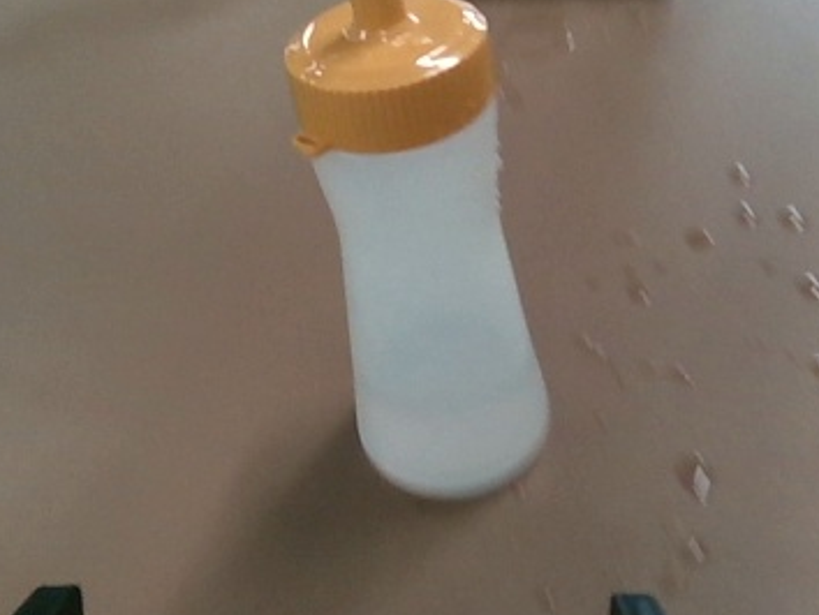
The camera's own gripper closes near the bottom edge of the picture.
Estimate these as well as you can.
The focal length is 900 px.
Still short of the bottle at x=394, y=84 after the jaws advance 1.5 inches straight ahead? Yes.
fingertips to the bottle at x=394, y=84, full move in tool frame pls Right by 0.3 inches / up by 4.0 inches / forward by 2.4 inches.
